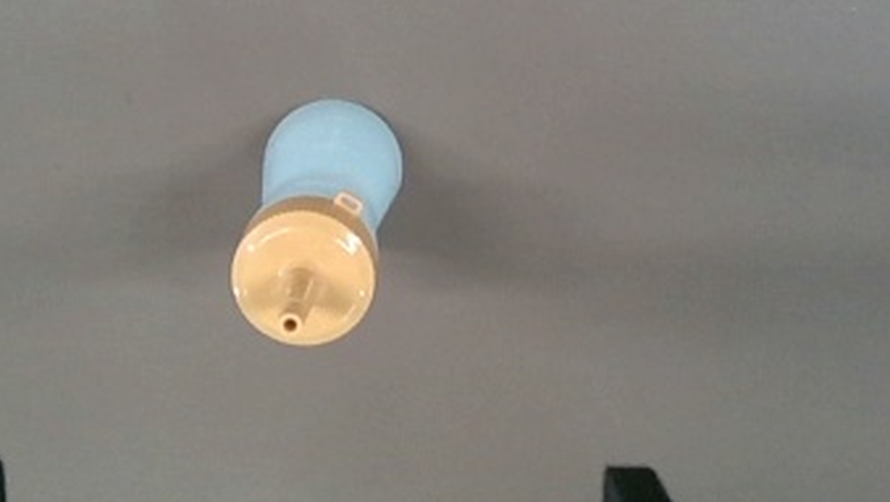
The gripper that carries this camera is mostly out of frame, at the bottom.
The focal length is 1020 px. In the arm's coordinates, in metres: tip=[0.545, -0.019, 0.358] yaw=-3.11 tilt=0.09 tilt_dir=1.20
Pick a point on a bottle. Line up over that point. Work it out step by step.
Bottle: pixel (316, 216)
Where the gripper would land: (375, 95)
Error right in the image ~ -0.017 m
Error up in the image ~ -0.015 m
Image right, in the arm's axes = (cos(yaw), sin(yaw)) = (cos(-3.11), sin(-3.11)) = (-1.000, -0.032)
Image up, in the arm's axes = (-sin(yaw), cos(yaw)) = (0.032, -1.000)
Move = error right * image right + error up * image up = -0.017 * (-1.000, -0.032) + (-0.015) * (0.032, -1.000) = (0.017, 0.016) m
Target = tip + move = (0.545, -0.019) + (0.017, 0.016) = (0.562, -0.003) m
Length of the move = sqrt(0.017**2 + 0.016**2) = 0.023 m
Lined up already (within 0.02 m)? 0.023 >= 0.02, so no
